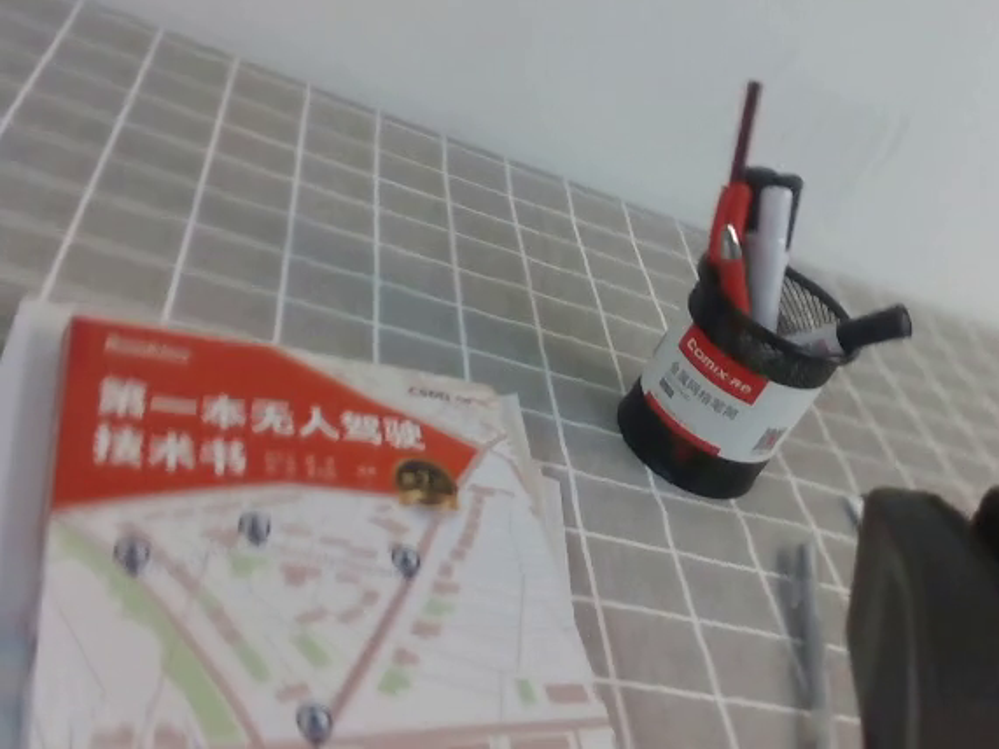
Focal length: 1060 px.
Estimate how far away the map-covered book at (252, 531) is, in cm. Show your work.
Physical size ≈ 17.4 cm
Edges: (41, 531), (546, 531)
Size in the image = 546 − 41 = 505 px
Distance from the camera = focal length × physical size / size in the image = 1060 × 17.4 / 505 = 36.5 cm
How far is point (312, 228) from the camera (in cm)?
58.0
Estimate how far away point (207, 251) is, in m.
0.523
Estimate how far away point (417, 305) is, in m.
0.564
